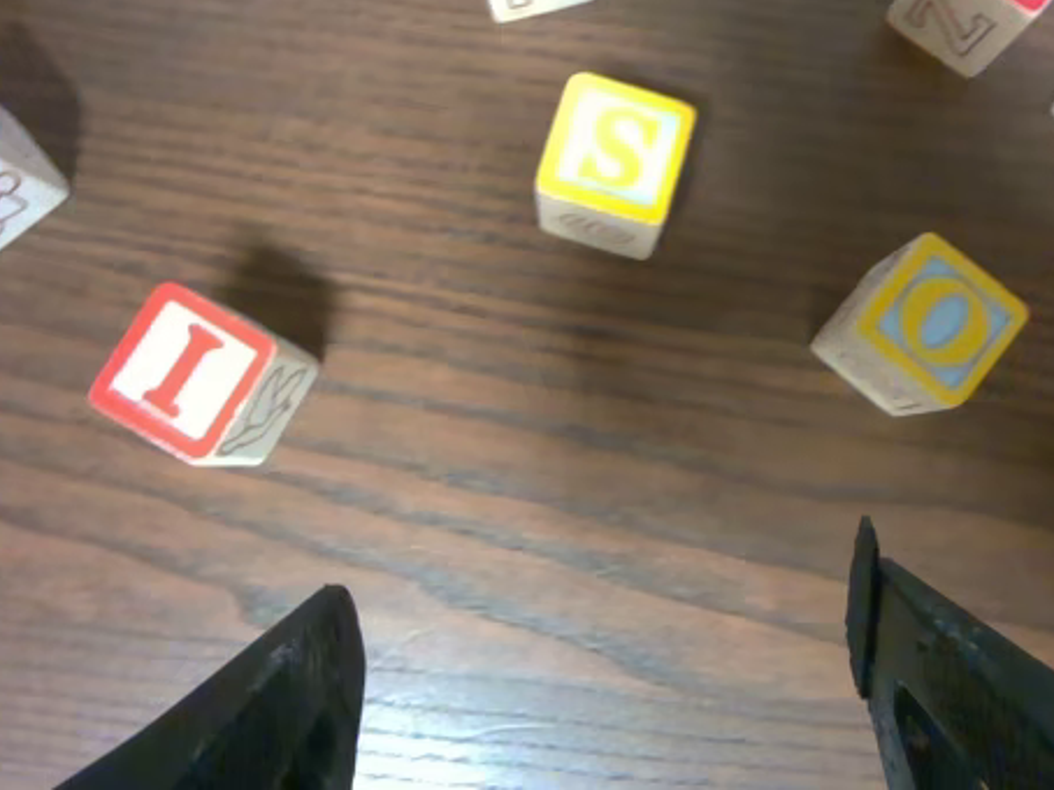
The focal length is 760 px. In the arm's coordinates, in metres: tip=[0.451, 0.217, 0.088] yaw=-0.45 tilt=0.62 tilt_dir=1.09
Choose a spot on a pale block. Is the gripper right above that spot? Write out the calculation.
Pale block: at (203, 384)
Spot straight below the gripper: (581, 581)
Gap right in the image ≈ -0.081 m
Gap up in the image ≈ 0.043 m
Image right, in the arm's axes = (cos(yaw), sin(yaw)) = (cos(-0.45), sin(-0.45)) = (0.900, -0.435)
Image up, in the arm's axes = (-sin(yaw), cos(yaw)) = (0.435, 0.900)
Move = gap right × image right + gap up × image up = -0.081 × (0.900, -0.435) + 0.043 × (0.435, 0.900) = (-0.054, 0.074) m
Target = tip + move = (0.451, 0.217) + (-0.054, 0.074) = (0.397, 0.291) m
Distance to move = √((-0.054)² + 0.074²) = 0.092 m
Lined up (within 0.02 m)? 0.092 ≥ 0.02, so no
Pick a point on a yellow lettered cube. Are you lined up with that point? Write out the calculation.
Yellow lettered cube: at (621, 135)
Spot straight below the gripper: (581, 581)
Gap right in the image ≈ 0.008 m
Gap up in the image ≈ 0.099 m
Image right, in the arm's axes = (cos(yaw), sin(yaw)) = (cos(-0.45), sin(-0.45)) = (0.900, -0.435)
Image up, in the arm's axes = (-sin(yaw), cos(yaw)) = (0.435, 0.900)
Move = gap right × image right + gap up × image up = 0.008 × (0.900, -0.435) + 0.099 × (0.435, 0.900) = (0.050, 0.086) m
Target = tip + move = (0.451, 0.217) + (0.050, 0.086) = (0.501, 0.303) m
Distance to move = √(0.050² + 0.086²) = 0.099 m
Lined up (within 0.02 m)? 0.099 ≥ 0.02, so no
